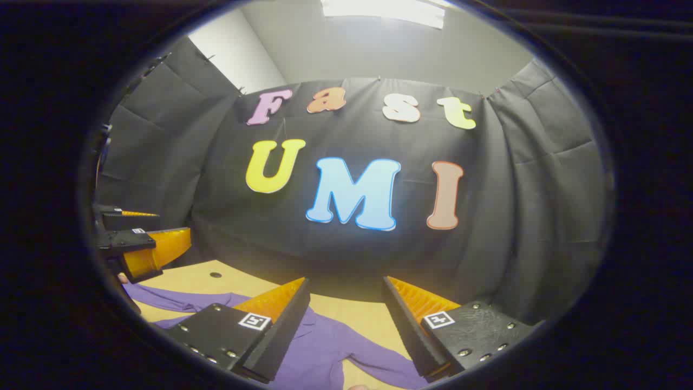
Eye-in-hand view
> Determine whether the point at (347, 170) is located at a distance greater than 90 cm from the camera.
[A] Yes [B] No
B
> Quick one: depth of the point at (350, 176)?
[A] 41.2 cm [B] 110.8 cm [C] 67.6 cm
C
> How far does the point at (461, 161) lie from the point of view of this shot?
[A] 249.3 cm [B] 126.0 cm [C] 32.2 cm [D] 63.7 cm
D
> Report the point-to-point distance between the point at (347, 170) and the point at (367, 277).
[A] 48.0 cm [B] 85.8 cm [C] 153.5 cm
A
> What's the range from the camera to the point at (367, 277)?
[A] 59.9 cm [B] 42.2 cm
A
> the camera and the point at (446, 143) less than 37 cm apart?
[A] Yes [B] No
B
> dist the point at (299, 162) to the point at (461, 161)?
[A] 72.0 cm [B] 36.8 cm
A
